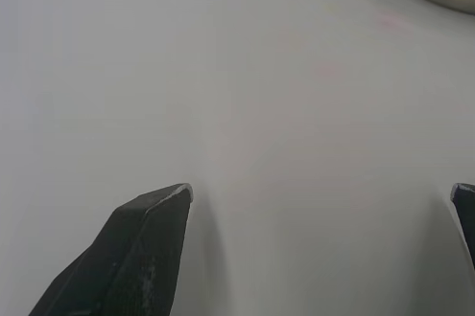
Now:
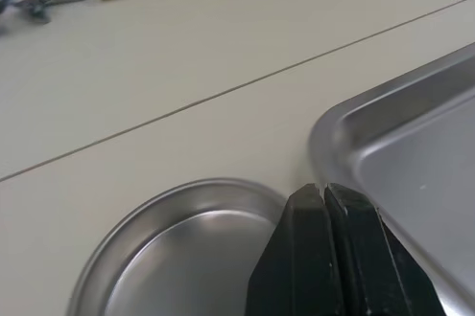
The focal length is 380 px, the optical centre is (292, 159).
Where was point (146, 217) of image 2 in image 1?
out of view
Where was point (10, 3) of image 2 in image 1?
out of view
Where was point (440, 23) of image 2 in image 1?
out of view
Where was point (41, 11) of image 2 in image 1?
out of view
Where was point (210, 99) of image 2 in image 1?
out of view
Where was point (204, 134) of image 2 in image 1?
out of view
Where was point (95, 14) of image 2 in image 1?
out of view
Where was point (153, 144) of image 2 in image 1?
out of view
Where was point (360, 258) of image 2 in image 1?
on the gripper
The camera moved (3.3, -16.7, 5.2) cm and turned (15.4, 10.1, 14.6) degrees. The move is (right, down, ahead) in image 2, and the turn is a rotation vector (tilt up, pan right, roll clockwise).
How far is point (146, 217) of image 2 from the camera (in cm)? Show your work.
Same point in image 1: out of view, so can't triangulate
Estimated depth ≈ 18.4 cm
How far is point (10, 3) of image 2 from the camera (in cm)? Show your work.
Same point in image 1: out of view, so can't triangulate
Estimated depth ≈ 33.9 cm
